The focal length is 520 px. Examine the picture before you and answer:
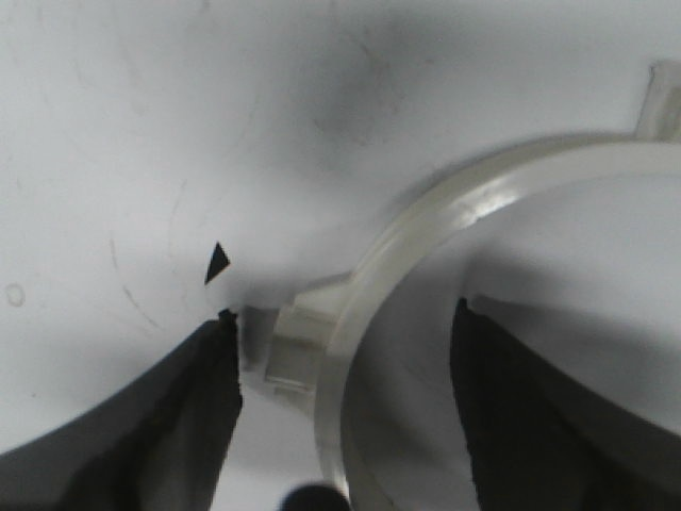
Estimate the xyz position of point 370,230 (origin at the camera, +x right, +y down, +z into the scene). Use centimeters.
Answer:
(0.7, 0.0, 12.3)

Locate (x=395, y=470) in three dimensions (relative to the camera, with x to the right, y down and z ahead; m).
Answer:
(0.014, 0.062, 0.137)

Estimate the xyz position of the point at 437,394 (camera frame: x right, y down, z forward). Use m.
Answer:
(0.024, 0.041, 0.131)

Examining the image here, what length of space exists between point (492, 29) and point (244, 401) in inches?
4.17

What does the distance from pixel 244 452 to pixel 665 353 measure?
0.108 metres

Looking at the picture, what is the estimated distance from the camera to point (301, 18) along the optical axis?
11.3 cm

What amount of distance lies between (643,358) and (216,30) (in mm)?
124

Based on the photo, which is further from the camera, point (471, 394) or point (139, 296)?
point (139, 296)

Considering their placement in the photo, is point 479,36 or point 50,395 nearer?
point 479,36

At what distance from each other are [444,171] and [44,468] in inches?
3.59

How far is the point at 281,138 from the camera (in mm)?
119

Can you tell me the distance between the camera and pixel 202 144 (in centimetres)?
12.0

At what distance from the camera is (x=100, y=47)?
0.117 meters

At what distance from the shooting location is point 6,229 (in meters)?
0.127

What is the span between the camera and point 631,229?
0.391 feet

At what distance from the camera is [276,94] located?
11.7 centimetres

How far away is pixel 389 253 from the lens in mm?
116

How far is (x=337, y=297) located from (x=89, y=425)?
2.48 inches

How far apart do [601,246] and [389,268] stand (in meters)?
0.049

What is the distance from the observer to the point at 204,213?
124 mm
